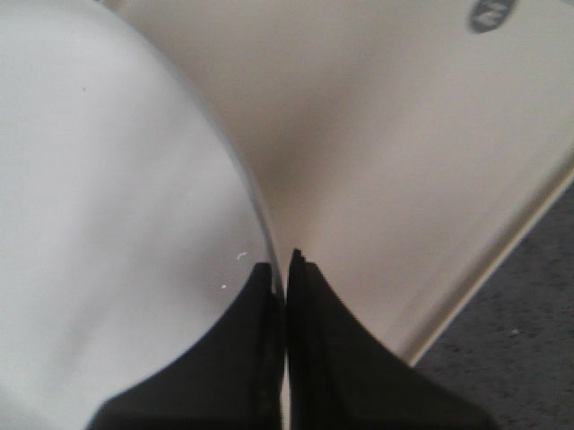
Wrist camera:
Report the depth value at the spot at pixel (123,211).
(A) 172 millimetres
(B) 302 millimetres
(A)
what is the distance from camera to the spot at pixel (509,155) minus the distance to the spot at pixel (225,227)
(A) 63 millimetres
(B) 34 millimetres
(A)
Order the spot at pixel (82,240) and the spot at pixel (507,47) by distance to the camera: which is closest?
(A) the spot at pixel (507,47)
(B) the spot at pixel (82,240)
(B)
distance from camera to the spot at pixel (500,162)?
(A) 121 millimetres
(B) 792 millimetres
(C) 423 millimetres
(D) 226 millimetres
(D)
How far back from the lens is the spot at pixel (182,164)?
(A) 164 millimetres
(B) 101 millimetres
(A)
Q: distance between the spot at pixel (507,47) and the spot at pixel (509,155)?
(A) 55 millimetres
(B) 79 millimetres
(C) 27 millimetres
(D) 38 millimetres
(A)
